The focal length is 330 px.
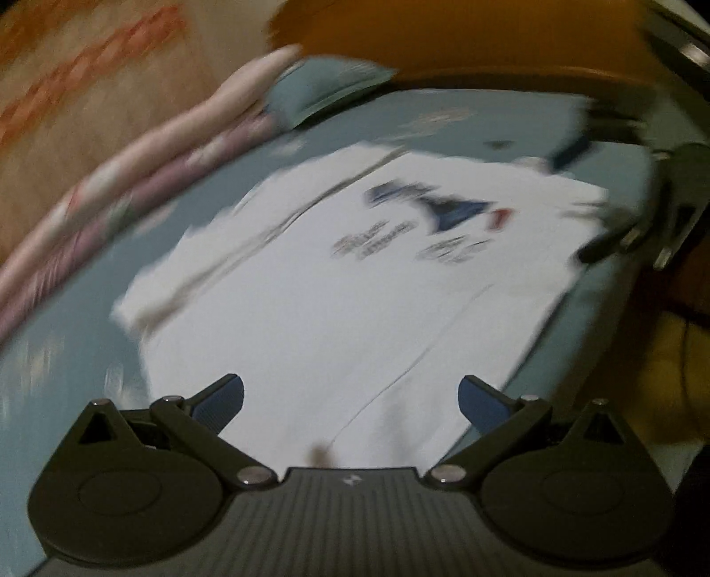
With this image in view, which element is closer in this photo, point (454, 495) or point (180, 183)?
point (454, 495)

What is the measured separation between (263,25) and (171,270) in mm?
1757

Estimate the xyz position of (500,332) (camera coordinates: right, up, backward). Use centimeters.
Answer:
(9.1, -2.0, -18.3)

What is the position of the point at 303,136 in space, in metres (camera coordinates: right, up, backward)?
(-0.109, 0.387, -0.709)

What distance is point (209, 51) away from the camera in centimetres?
183.1

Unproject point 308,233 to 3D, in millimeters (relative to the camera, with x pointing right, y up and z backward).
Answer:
(-43, 70, -341)

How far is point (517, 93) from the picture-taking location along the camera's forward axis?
0.511m

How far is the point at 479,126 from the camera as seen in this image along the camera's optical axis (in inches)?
16.53

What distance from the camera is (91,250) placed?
74.1cm

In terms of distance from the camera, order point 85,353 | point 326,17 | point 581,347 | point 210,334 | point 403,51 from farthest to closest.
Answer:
1. point 326,17
2. point 403,51
3. point 85,353
4. point 210,334
5. point 581,347

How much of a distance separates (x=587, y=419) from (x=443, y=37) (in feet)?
3.460

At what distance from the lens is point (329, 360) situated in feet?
0.696

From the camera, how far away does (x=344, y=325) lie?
23.0cm

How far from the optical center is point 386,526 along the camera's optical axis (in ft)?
0.153

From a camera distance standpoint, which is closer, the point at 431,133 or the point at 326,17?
the point at 431,133

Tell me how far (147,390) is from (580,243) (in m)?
0.384

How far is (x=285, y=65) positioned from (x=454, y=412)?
1191 millimetres

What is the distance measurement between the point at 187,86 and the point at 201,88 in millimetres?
120

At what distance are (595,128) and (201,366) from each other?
0.367 m

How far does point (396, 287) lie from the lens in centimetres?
23.8

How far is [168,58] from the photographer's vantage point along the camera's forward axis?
1.666m

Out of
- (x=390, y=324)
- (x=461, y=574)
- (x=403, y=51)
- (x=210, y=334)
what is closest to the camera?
(x=461, y=574)

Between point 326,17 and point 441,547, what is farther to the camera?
point 326,17
